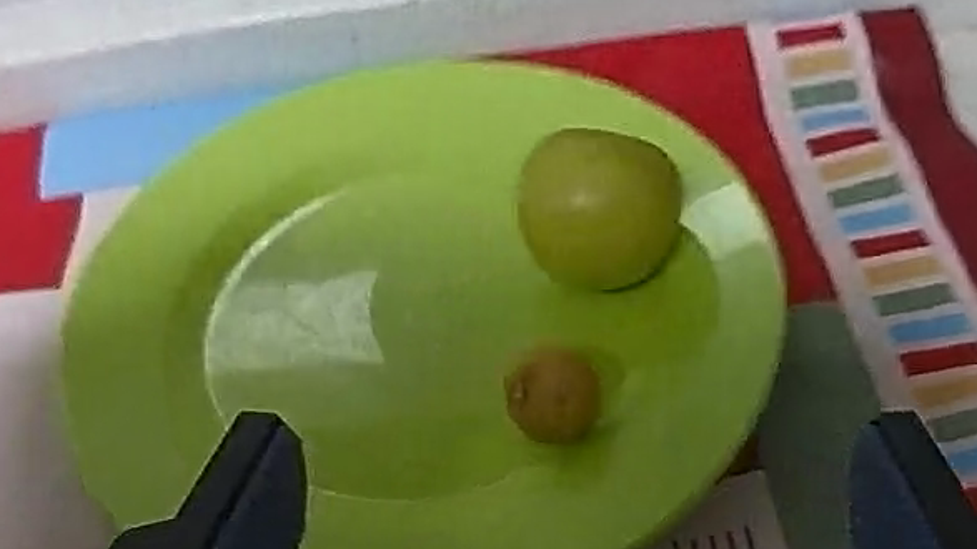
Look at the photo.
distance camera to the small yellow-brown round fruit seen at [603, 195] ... 0.295m
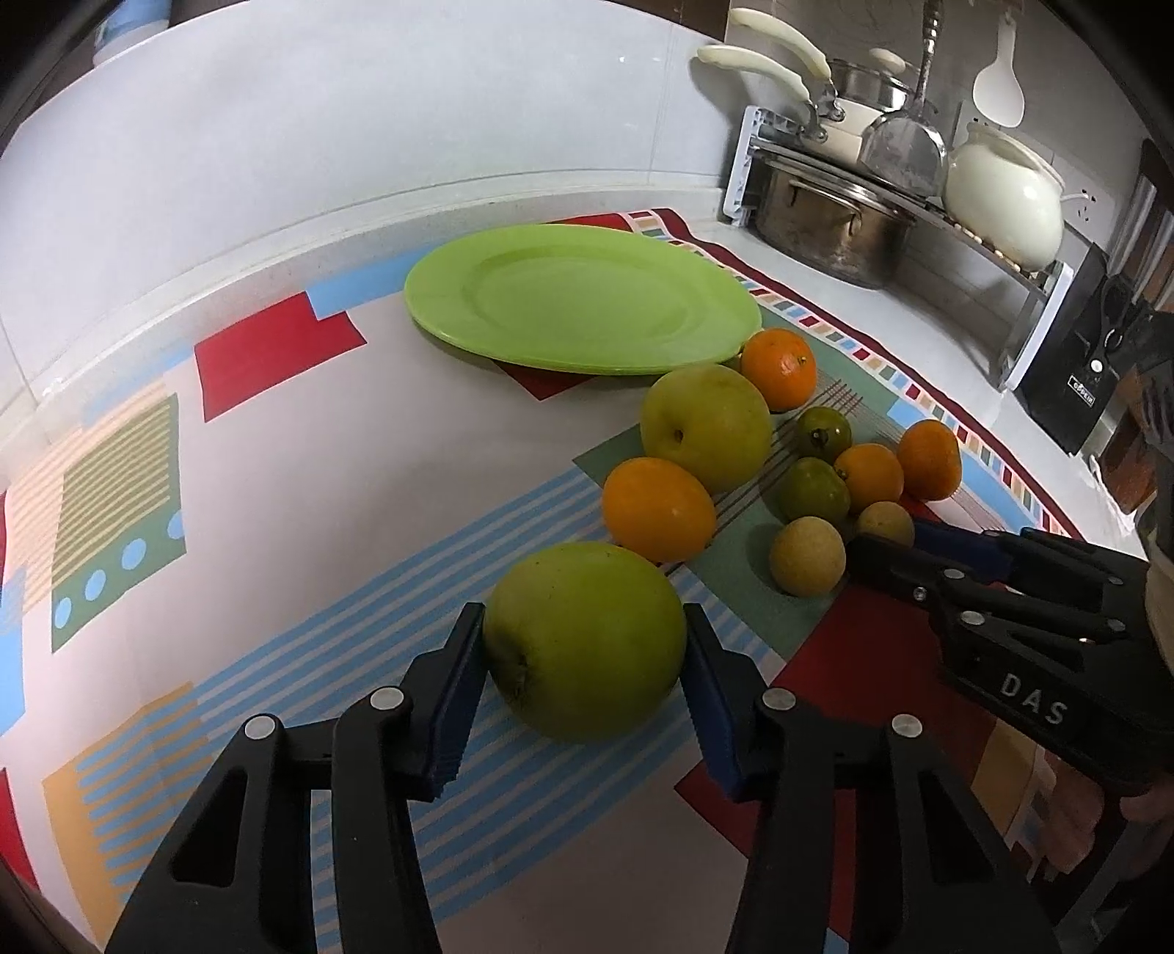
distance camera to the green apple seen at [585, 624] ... 0.087m
